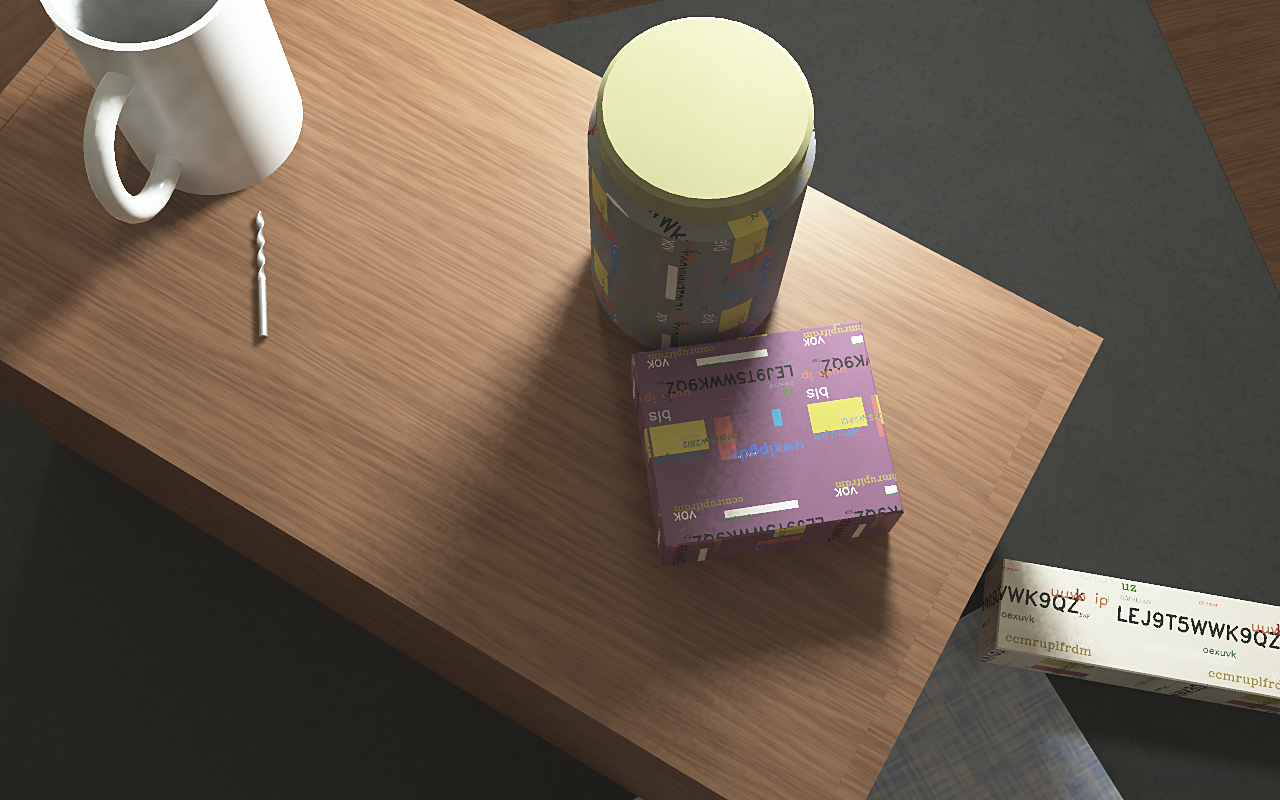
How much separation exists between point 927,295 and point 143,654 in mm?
434

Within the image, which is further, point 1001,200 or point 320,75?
point 1001,200

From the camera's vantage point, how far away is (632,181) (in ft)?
1.452

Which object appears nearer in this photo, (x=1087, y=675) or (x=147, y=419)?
(x=147, y=419)

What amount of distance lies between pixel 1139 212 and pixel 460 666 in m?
0.472

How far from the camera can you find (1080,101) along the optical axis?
844 millimetres

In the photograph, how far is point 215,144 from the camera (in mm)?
540

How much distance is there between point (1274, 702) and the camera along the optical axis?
0.700 m

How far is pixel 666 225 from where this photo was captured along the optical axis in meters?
0.455

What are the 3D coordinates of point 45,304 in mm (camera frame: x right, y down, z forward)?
(-231, -37, 557)

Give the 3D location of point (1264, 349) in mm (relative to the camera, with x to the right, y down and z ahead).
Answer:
(346, -28, 793)

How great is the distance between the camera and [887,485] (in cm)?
50.8

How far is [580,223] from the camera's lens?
0.573m

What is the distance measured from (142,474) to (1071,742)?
1.537 feet

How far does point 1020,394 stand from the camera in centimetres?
55.2

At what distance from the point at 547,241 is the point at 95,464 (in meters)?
0.327

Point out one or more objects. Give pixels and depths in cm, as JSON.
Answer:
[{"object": "box", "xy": [763, 443], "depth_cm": 51.2}, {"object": "mug", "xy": [181, 95], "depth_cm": 50.6}]

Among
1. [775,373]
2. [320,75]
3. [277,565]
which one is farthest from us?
[277,565]
